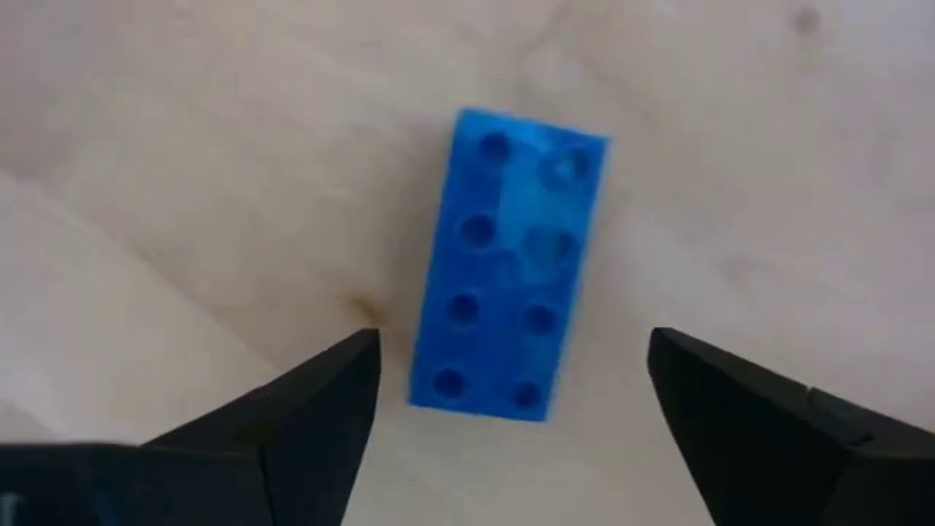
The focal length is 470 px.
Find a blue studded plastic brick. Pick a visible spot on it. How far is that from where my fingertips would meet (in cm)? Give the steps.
Where the fingertips would meet: pixel (516, 345), depth ~ 10.9 cm
Blue studded plastic brick: pixel (523, 162), depth ~ 9.9 cm
Ahead = object depth - fingertip depth = 9.9 - 10.9 = -1.0 cm
Right of the fingertips ~ 0.1 cm
Down from the fingertips ~ -4.0 cm
Straight-line distance = sqrt(ahead**2 + right**2 + down**2) = sqrt((-1.0)**2 + 0.1**2 + (-4.0)**2) = 4.1 cm
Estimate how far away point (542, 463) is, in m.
0.131
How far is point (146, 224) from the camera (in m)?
0.114
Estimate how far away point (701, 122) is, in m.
0.122
